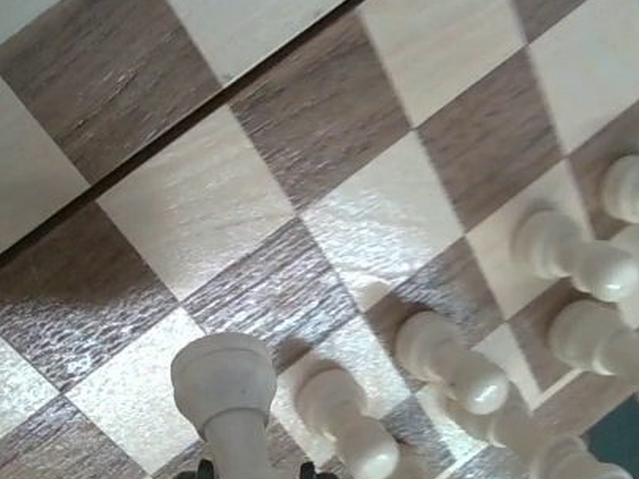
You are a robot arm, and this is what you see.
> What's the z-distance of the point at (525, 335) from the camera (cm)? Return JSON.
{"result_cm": 16.8}
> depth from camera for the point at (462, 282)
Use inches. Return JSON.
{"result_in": 6.0}
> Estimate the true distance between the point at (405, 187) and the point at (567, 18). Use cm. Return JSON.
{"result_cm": 5.0}
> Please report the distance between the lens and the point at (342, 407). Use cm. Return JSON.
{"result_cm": 13.5}
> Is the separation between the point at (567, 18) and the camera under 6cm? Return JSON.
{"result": false}
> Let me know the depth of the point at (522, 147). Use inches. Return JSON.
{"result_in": 5.8}
